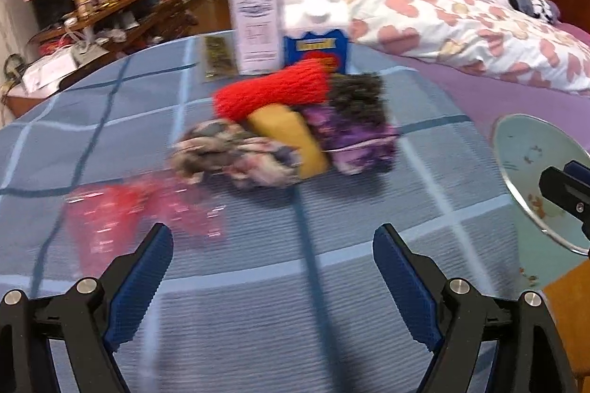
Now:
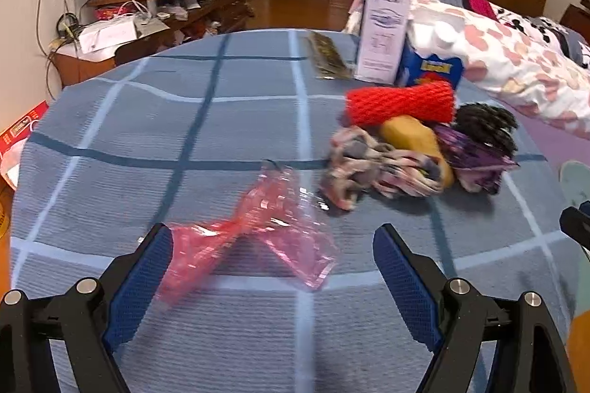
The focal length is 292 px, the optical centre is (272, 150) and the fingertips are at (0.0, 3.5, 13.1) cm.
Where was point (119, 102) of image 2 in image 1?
[28, 142]
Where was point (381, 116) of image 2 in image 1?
[245, 110]
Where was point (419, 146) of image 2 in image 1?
[279, 134]
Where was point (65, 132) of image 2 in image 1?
out of view
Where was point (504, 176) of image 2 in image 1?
[403, 148]
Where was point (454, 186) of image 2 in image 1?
[329, 171]
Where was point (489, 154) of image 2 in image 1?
[365, 129]
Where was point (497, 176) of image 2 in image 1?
[383, 150]
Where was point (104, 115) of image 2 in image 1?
[18, 156]
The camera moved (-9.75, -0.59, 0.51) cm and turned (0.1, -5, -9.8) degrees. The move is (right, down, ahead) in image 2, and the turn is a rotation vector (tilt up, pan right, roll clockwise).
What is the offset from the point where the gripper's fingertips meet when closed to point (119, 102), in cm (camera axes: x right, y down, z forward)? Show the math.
Match in image 1: (28, 142)
Lens distortion: too large to triangulate
Depth ≈ 27.7 cm
Right of the camera ≈ -16.4 cm
Down from the camera ≈ -5.1 cm
From the fingertips = (right, down, depth) − fingertips = (-16.4, -5.1, 27.7) − (0.0, 3.5, 13.1) = (-16.4, -8.6, 14.6) cm
Between the fingers? no
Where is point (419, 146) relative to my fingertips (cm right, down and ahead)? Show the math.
Match in image 1: (279, 134)
Lens distortion: too large to triangulate
Depth ≈ 23.0 cm
Right of the camera ≈ 12.8 cm
Down from the camera ≈ -0.4 cm
From the fingertips = (right, down, depth) − fingertips = (12.8, -0.4, 23.0) − (0.0, 3.5, 13.1) = (12.8, -3.9, 9.9) cm
Between the fingers? no
